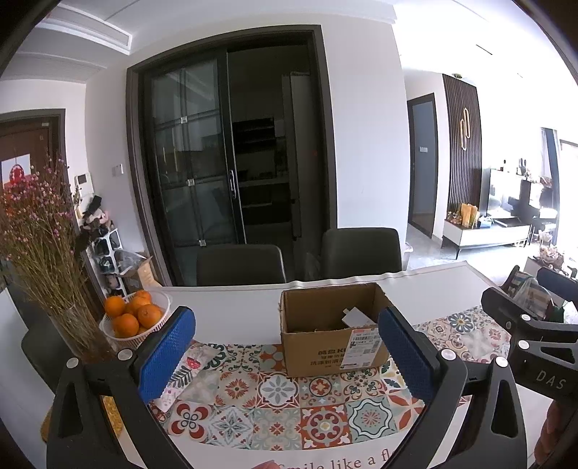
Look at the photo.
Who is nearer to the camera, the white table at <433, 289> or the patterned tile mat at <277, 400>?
It's the patterned tile mat.
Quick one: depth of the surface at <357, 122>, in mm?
I'd estimate 1316 mm.
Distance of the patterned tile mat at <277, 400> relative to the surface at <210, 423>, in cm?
Roughly 15.6 cm in a straight line.
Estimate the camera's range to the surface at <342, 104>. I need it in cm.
The depth is 126.2 cm.
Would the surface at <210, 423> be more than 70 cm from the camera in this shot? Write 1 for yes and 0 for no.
0
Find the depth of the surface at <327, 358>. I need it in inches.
16.1 in from the camera.
